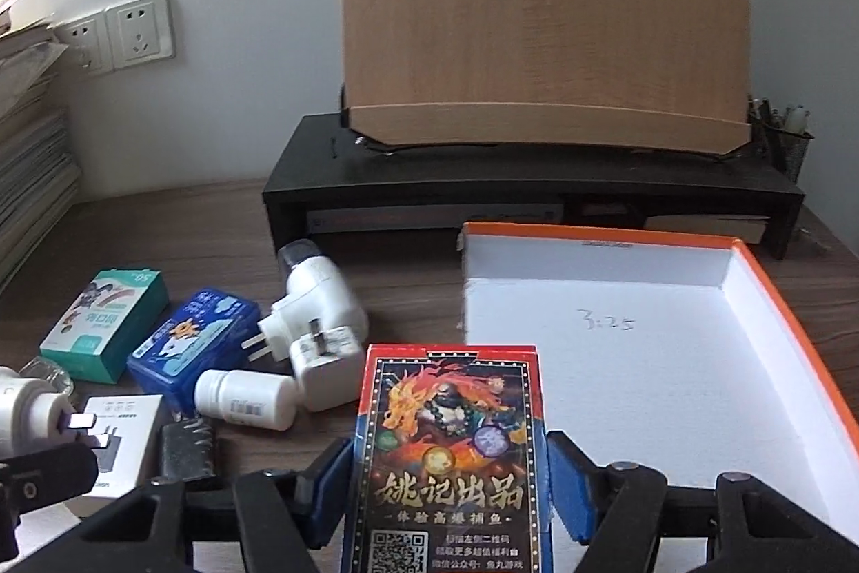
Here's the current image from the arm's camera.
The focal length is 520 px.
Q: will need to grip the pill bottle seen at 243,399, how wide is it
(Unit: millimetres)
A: 32 millimetres
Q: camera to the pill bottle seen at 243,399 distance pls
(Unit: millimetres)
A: 275 millimetres
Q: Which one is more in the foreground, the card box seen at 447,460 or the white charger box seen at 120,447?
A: the card box
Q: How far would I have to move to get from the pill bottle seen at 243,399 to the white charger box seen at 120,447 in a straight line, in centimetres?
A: 8.1 centimetres
